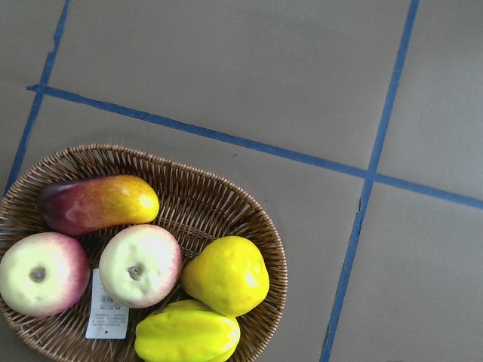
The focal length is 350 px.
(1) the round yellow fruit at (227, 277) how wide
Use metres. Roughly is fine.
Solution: 0.07 metres
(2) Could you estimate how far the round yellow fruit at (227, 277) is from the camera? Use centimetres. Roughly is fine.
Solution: 32 centimetres
